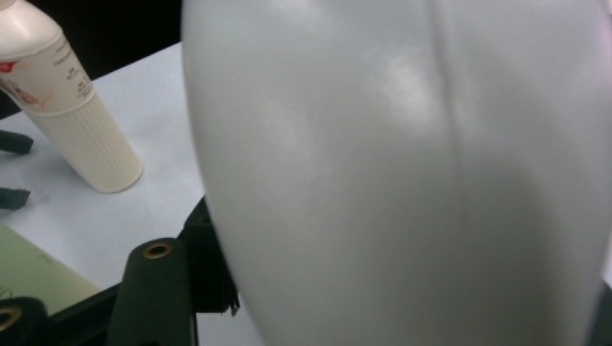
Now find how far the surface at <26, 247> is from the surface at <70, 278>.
~3.6 cm.
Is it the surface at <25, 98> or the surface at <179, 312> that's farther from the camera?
The surface at <25, 98>.
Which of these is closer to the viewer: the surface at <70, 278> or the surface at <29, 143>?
The surface at <70, 278>.
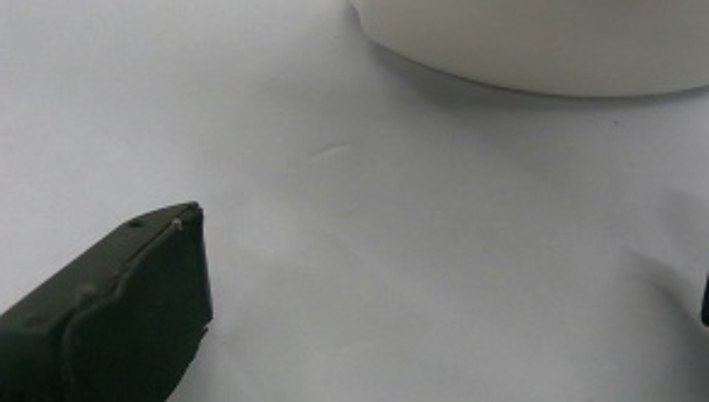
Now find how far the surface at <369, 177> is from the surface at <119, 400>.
~6.4 cm.
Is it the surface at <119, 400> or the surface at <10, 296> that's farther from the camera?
The surface at <10, 296>.
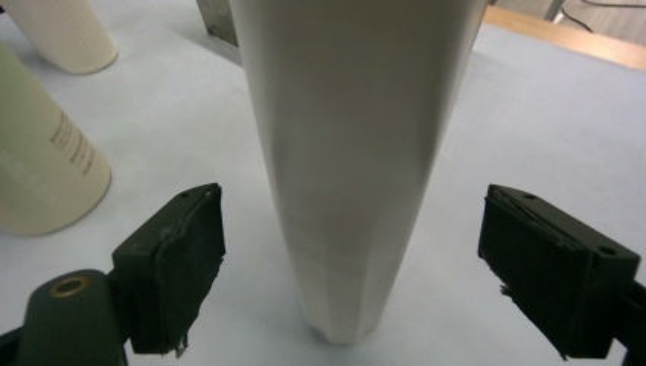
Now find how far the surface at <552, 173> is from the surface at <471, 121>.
~7.2 cm.
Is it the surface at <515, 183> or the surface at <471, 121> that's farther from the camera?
The surface at <471, 121>.
